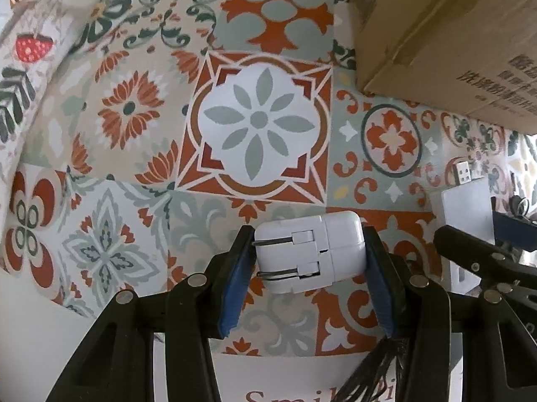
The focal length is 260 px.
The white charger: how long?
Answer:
4.4cm
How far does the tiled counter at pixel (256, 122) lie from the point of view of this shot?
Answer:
15.9cm
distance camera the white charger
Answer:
9.6cm
